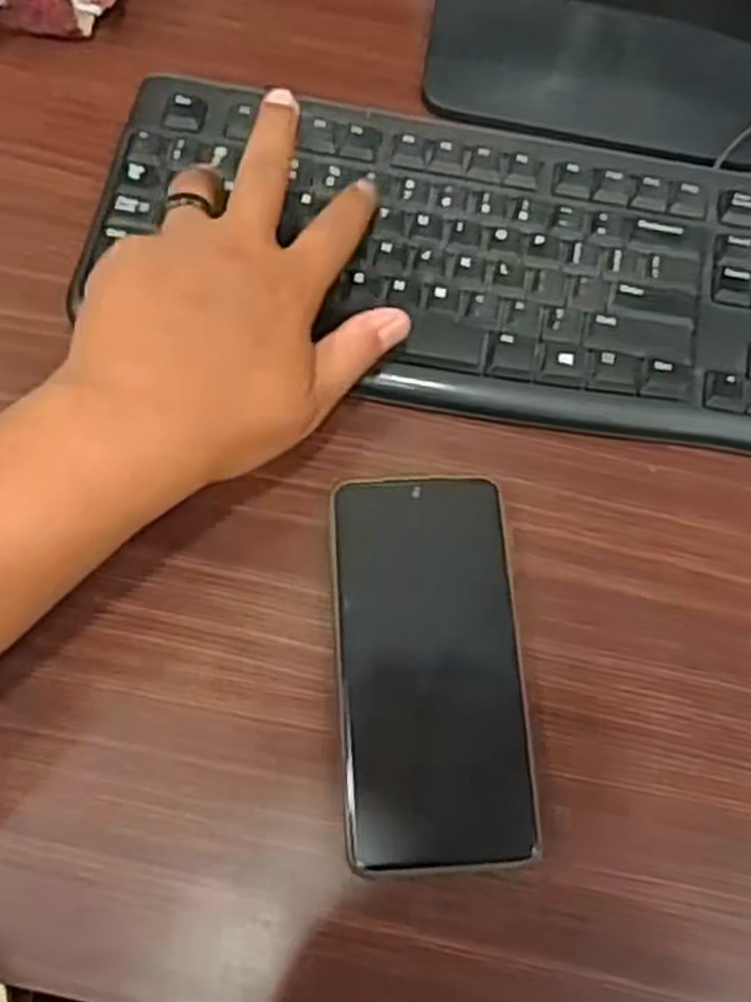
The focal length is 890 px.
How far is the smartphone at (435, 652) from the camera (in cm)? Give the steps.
Edges: (422, 478), (445, 869)
Real size across the view ~ 16.4 cm
Size in the image = sqrt((445 - 422)**2 + (869 - 478)**2) = 392 px
Distance = focal length * real size / size in the image = 890 * 16.4 / 392 = 37.2 cm
